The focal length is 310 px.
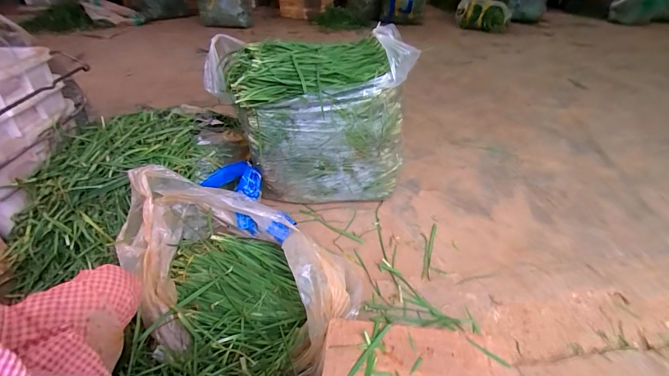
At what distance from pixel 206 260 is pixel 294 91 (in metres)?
0.51

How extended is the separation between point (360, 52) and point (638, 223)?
1.08m

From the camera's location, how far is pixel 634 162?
136.1cm

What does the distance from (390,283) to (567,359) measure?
44.6 centimetres

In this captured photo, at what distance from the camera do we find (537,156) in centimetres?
137.8

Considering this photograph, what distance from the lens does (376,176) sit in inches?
40.19

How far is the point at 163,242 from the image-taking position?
31.00 inches

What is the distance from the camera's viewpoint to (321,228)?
3.459 feet

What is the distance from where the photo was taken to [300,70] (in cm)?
81.7

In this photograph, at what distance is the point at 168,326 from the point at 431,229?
0.80m

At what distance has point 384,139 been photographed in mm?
918

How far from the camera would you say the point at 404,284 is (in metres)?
0.87

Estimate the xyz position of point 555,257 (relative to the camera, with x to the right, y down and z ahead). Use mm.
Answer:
(668, 212, 947)

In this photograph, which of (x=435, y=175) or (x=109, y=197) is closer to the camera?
(x=109, y=197)

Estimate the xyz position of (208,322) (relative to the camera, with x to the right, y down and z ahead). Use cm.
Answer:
(-28.8, 30.9, 71.7)

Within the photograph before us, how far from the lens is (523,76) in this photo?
199.0 cm

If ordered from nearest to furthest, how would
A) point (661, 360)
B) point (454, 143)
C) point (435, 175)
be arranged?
point (661, 360) → point (435, 175) → point (454, 143)

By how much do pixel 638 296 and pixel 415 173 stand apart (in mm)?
759

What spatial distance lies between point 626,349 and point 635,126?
1332 millimetres

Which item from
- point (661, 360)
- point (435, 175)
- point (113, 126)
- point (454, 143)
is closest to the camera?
point (661, 360)

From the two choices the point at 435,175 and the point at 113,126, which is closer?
the point at 113,126

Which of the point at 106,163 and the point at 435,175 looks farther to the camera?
the point at 435,175

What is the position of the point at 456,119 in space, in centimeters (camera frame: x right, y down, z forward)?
(64.4, -36.2, 164.7)
